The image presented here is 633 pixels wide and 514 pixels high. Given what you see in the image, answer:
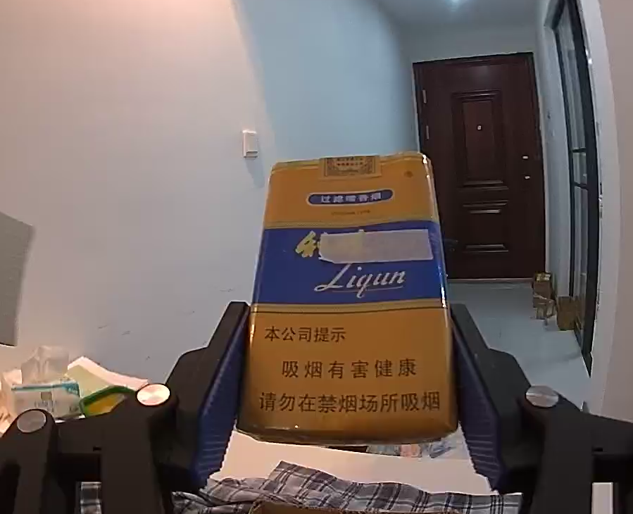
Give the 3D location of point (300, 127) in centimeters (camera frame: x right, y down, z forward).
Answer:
(-7.4, -56.3, 183.7)

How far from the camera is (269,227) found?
0.414 ft

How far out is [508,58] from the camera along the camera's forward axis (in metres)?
3.554

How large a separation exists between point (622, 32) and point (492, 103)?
2822 mm

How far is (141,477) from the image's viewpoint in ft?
0.202

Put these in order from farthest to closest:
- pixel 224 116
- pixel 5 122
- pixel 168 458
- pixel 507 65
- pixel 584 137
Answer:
pixel 507 65 > pixel 584 137 > pixel 224 116 > pixel 5 122 > pixel 168 458

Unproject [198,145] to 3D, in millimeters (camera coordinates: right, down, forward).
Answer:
(-357, -328, 1239)

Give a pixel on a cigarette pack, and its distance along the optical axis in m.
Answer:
(349, 301), 0.109 m

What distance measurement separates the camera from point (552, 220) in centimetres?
342.1

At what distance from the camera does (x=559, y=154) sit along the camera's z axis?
298.5 centimetres

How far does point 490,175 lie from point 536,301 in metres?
1.396

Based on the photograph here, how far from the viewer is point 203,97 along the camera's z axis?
1234 millimetres

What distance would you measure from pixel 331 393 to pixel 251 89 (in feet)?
5.041

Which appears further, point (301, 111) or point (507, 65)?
point (507, 65)

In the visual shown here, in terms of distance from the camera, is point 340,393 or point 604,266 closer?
point 340,393

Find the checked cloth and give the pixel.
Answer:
(217,512)

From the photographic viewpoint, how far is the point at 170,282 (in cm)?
114.8

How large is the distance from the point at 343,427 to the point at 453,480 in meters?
0.547

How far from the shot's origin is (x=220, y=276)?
135.4 centimetres
